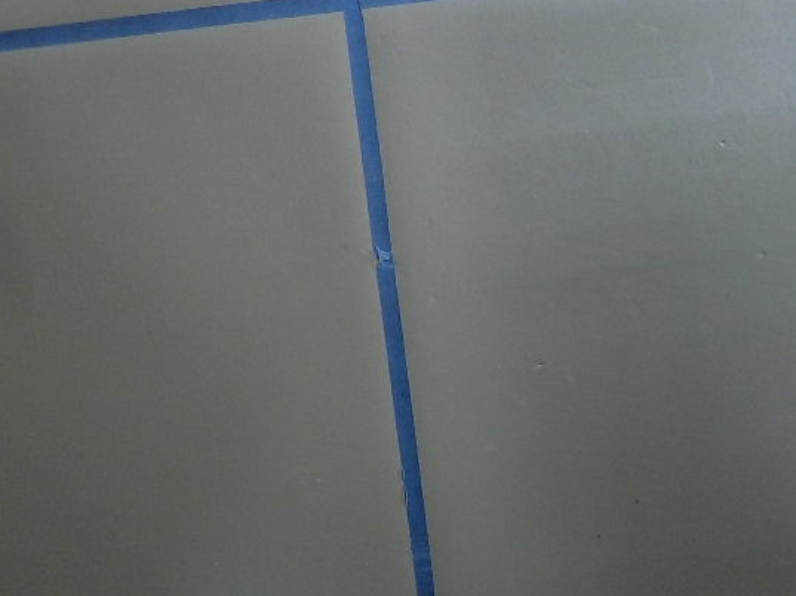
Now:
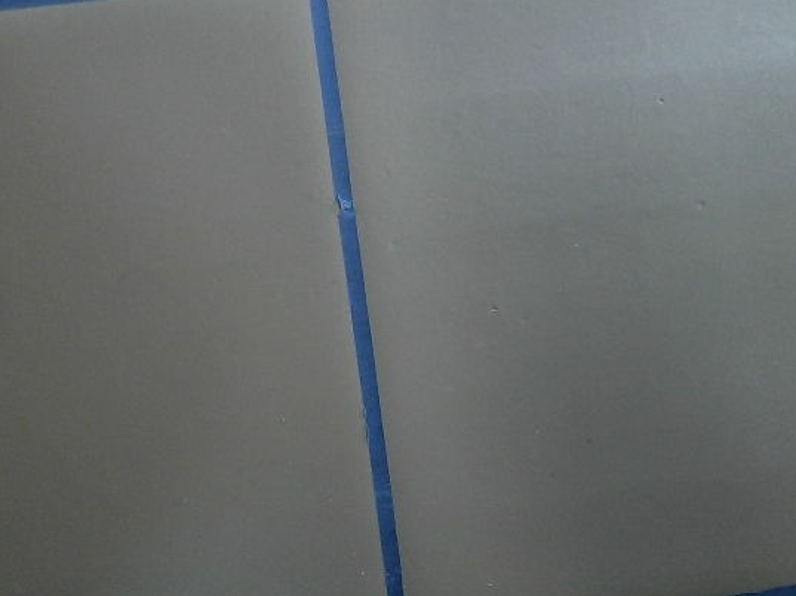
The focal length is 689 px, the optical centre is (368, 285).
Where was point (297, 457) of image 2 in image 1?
[332, 519]
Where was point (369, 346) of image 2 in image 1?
[408, 404]
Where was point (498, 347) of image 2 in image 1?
[544, 405]
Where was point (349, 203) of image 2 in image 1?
[387, 254]
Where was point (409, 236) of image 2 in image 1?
[451, 288]
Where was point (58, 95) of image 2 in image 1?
[78, 140]
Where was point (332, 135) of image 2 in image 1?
[370, 182]
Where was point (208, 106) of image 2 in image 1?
[238, 151]
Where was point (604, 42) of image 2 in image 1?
[662, 79]
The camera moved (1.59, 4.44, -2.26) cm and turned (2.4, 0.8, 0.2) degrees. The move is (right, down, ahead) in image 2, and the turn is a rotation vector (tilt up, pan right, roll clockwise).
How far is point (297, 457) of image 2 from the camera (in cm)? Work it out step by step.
Same point in image 1: (332, 519)
Lens distortion: small
Without the rotation = (332, 519) rotated by (-2.4, -0.8, -0.2) degrees = (323, 552)
Shift in y = 552 - 457 = 95 px
Pixels from centre = 552 - 285 = 267 px
Depth = (focal length · move down - pixels from centre · move ahead) / shift = (689 · 4.44 - 267 · (-2.26)) / 95 = (3059.16 - (-603.42)) / 95 = 3662.58 / 95 = 38.6 cm
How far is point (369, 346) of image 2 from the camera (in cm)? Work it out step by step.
Same point in image 1: (408, 404)
Lens distortion: small
Without the rotation = (408, 404) rotated by (-2.4, -0.8, -0.2) degrees = (399, 434)
Shift in y = 434 - 346 = 88 px
Pixels from centre = 434 - 285 = 149 px
Depth = (focal length · move down - pixels from centre · move ahead) / shift = (689 · 4.44 - 149 · (-2.26)) / 88 = (3059.16 - (-336.74)) / 88 = 3395.9 / 88 = 38.6 cm
